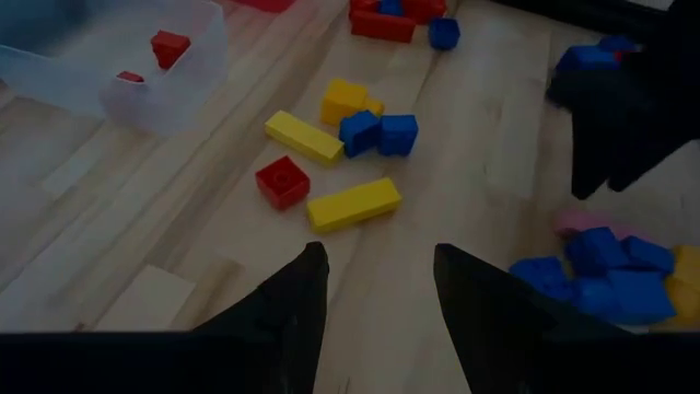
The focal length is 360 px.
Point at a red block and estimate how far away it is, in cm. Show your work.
Location: (282, 181)
Opposite edges: (271, 163), (296, 203)
Apparent size = √((296 − 271)² + (203 − 163)²) = 47 px
True size ≈ 3.8 cm
Distance = focal length × true size / apparent size = 360 × 3.8 / 47 = 29.1 cm
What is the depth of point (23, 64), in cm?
28.6
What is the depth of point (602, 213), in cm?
32.5
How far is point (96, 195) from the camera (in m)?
0.28
